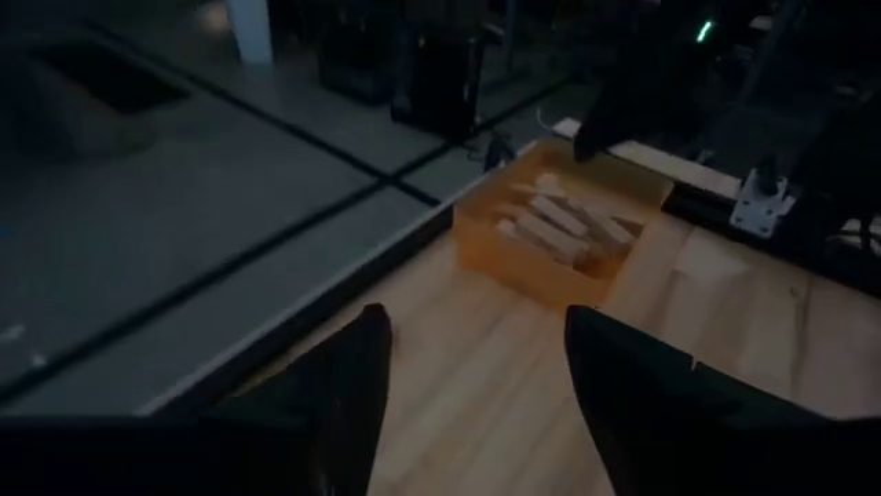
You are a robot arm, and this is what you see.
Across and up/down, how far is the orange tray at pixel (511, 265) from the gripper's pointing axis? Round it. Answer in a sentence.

Move the gripper 6 cm to the right and 12 cm down.

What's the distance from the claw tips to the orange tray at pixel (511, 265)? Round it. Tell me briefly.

Around 37 cm to the orange tray at pixel (511, 265).

